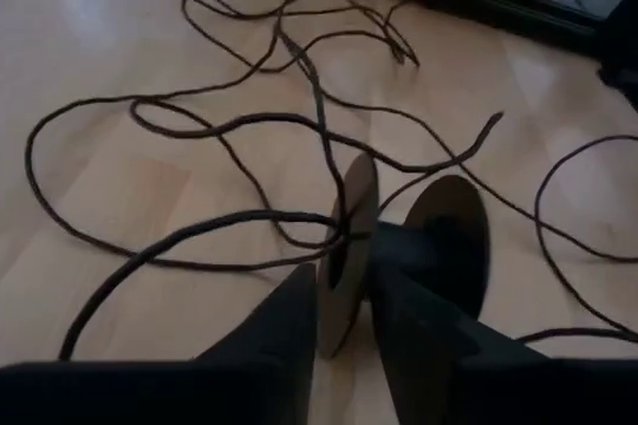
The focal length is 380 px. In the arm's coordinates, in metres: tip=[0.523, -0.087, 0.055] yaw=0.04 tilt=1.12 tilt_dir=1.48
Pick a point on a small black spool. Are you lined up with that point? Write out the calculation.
Small black spool: pixel (434, 247)
Going straight down, the gripper lands at: (339, 292)
Gap right in the picture ≈ 0.031 m
Gap up in the picture ≈ 0.016 m
Picture right, in the arm's axes = (cos(yaw), sin(yaw)) = (cos(0.04), sin(0.04)) = (0.999, 0.040)
Picture up, in the arm's axes = (-sin(yaw), cos(yaw)) = (-0.040, 0.999)
Move = gap right × picture right + gap up × picture up = 0.031 × (0.999, 0.040) + 0.016 × (-0.040, 0.999) = (0.030, 0.017) m
Goal = tip + move = (0.523, -0.087) + (0.030, 0.017) = (0.553, -0.070) m
Length of the move = √(0.030² + 0.017²) = 0.034 m
Lined up (within 0.02 m)? 0.034 ≥ 0.02, so no
